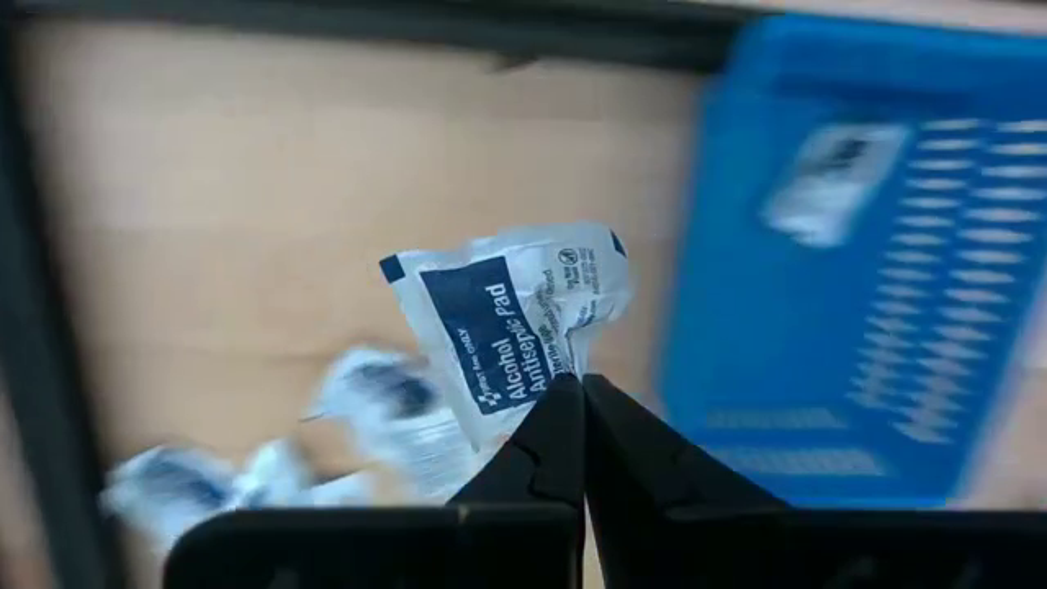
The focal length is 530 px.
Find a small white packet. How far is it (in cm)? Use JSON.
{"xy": [380, 393], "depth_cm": 21.1}
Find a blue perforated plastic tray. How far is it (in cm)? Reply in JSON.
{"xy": [844, 329], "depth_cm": 22.4}
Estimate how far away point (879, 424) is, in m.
0.216
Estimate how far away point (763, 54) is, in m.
0.132
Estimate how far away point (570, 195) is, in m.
0.197
